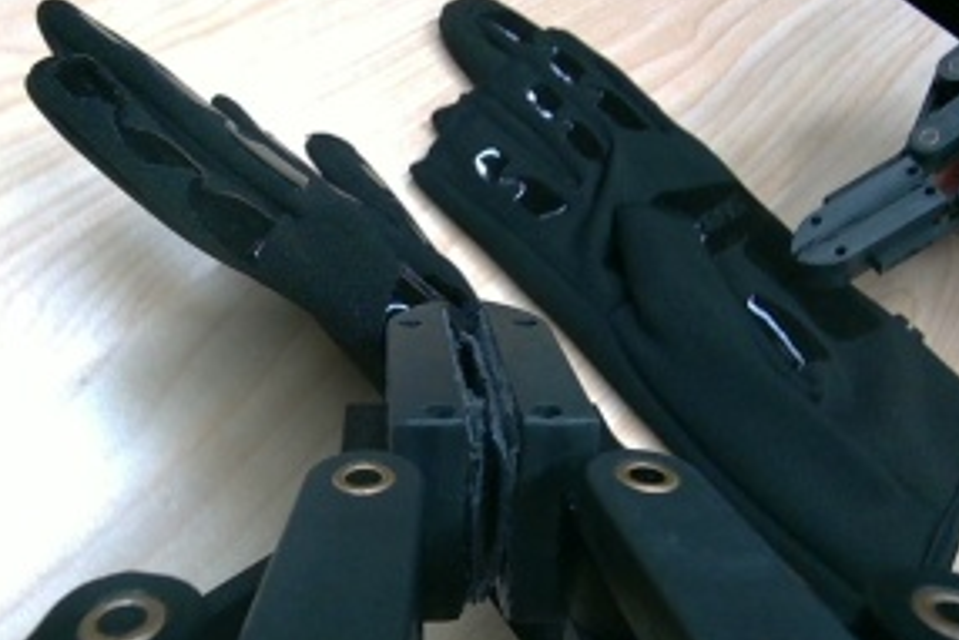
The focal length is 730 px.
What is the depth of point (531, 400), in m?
0.09
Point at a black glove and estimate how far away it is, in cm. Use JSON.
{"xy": [786, 383], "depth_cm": 20.7}
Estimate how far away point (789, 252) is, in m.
0.23
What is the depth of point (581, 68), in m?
0.25
